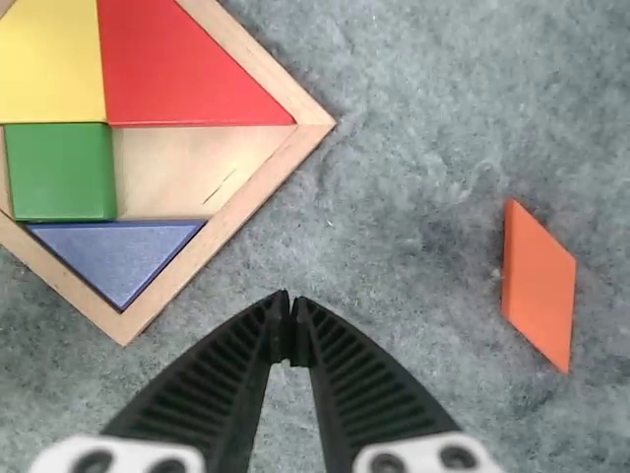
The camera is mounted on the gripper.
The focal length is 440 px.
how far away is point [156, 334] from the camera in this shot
18.4 cm

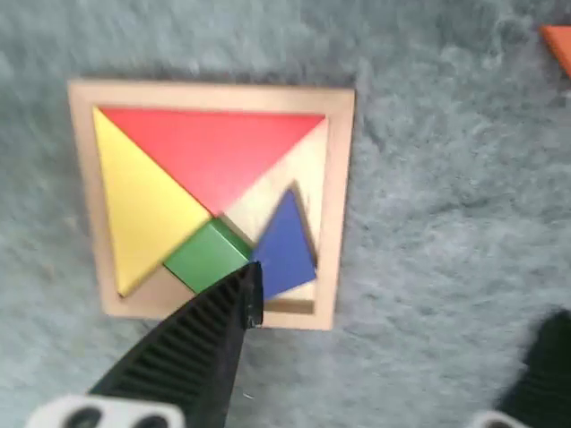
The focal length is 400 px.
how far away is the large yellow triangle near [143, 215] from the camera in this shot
19.1 cm

